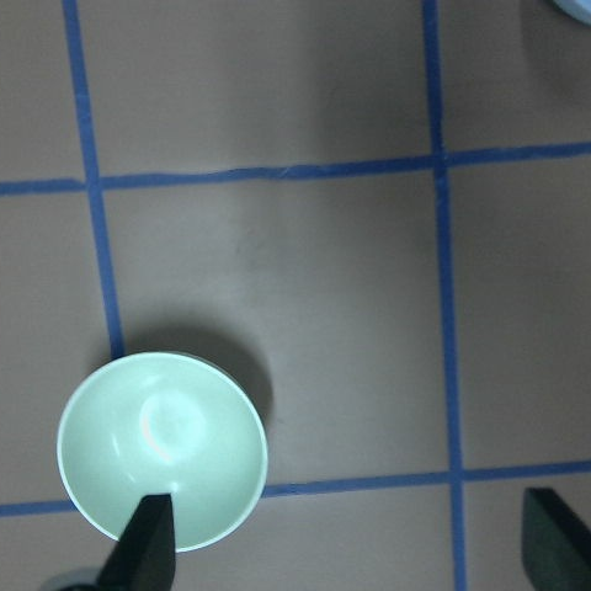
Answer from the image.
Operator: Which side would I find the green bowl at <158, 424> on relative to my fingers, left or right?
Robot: For the green bowl at <158, 424>, it's left.
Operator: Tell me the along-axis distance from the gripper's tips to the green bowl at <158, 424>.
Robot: Roughly 24.8 centimetres ahead of the tips.
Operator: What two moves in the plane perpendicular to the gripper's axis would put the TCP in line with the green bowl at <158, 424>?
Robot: Move 11.7 centimetres left and 6.3 centimetres down.
